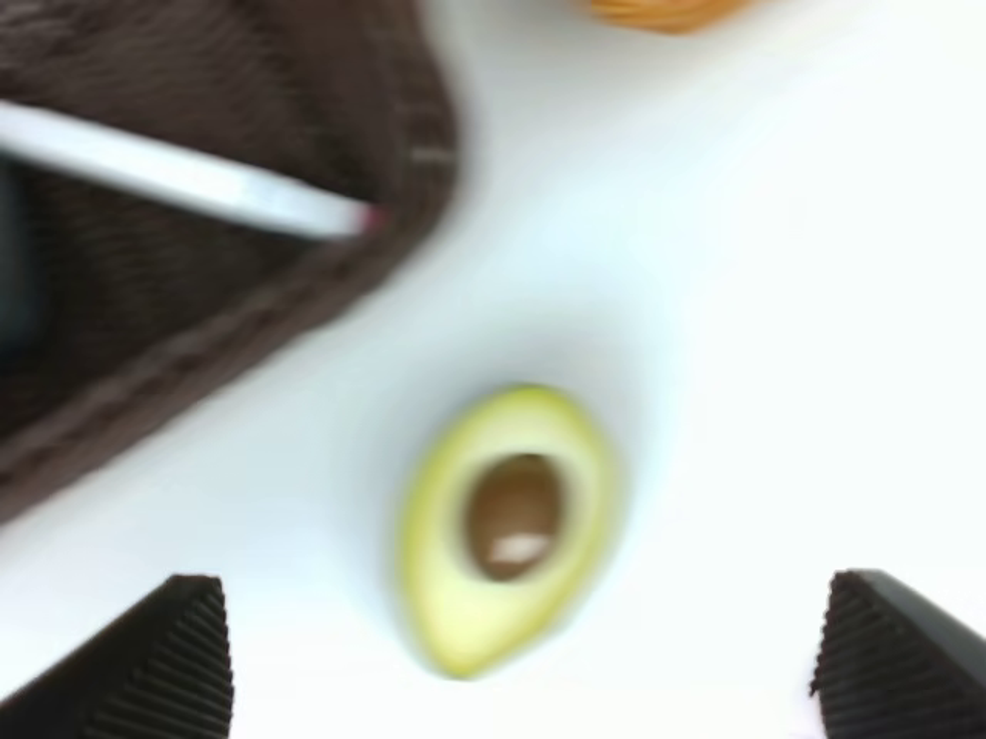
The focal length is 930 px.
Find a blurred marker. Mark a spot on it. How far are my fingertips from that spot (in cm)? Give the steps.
Where the fingertips would meet: pixel (528, 602), depth ≈ 12.4 cm
Blurred marker: pixel (187, 173), depth ≈ 29.3 cm
Ahead = object depth - fingertip depth = 29.3 - 12.4 = 16.9 cm
Right of the fingertips ≈ -10.2 cm
Down from the fingertips ≈ -9.3 cm
Total distance = √(ahead² + right² + down²) = √(16.9² + (-10.2)² + (-9.3)²) = 21.8 cm
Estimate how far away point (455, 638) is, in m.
0.27
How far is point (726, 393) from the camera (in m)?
0.31
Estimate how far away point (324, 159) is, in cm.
30.6
